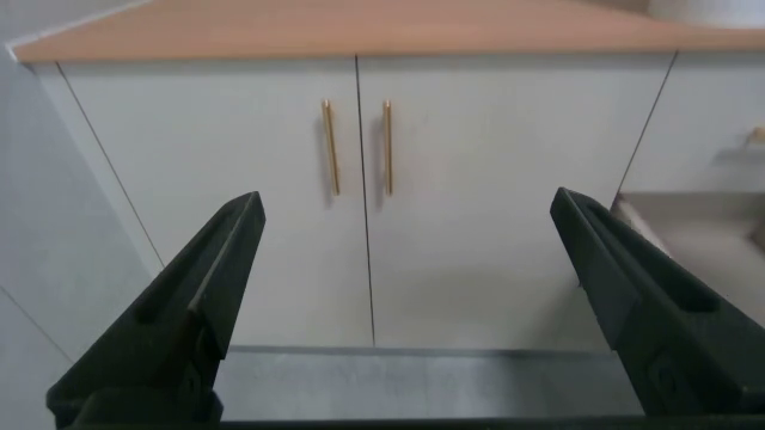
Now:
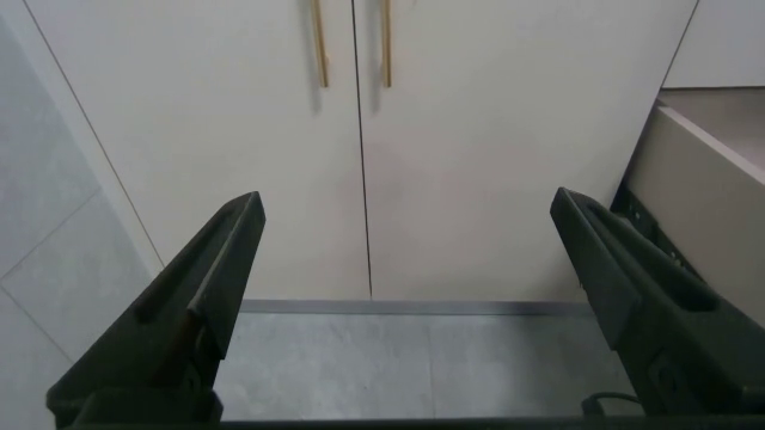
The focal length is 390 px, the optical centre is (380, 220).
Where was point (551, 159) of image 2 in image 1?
[530, 241]
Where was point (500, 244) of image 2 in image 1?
[487, 303]
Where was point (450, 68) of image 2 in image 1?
[441, 177]
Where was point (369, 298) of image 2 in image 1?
[372, 344]
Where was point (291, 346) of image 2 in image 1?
[302, 384]
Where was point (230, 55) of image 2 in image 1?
[256, 167]
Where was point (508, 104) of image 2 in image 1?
[491, 202]
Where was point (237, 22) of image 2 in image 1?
[263, 144]
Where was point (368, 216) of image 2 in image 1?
[372, 283]
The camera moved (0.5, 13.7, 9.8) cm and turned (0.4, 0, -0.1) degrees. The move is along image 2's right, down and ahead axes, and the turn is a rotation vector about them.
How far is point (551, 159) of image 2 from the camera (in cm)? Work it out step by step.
Match in image 1: (530, 241)
Lens distortion: small
Corrected for the turn = (530, 241) rotated by (-0.4, 0, 0.1) degrees = (530, 244)
Parallax in y = 244 - 159 = 85 px
Pixels from centre = 244 - 220 = 24 px
Depth = (focal length × move down - pixels from centre × move ahead) / parallax = (390 × 13.7 - 24 × 9.8) / 85 = (5343 - 235.2) / 85 = 5107.8 / 85 = 60.1 cm
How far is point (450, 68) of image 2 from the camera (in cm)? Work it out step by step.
Match in image 1: (441, 177)
Lens distortion: small
Corrected for the turn = (441, 177) rotated by (-0.4, 0, 0.1) degrees = (441, 180)
Parallax in y = 180 - 68 = 112 px
Pixels from centre = 180 - 220 = -40 px
Depth = (focal length × move down - pixels from centre × move ahead) / parallax = (390 × 13.7 - (-40) × 9.8) / 112 = (5343 - (-392)) / 112 = 5735 / 112 = 51.2 cm
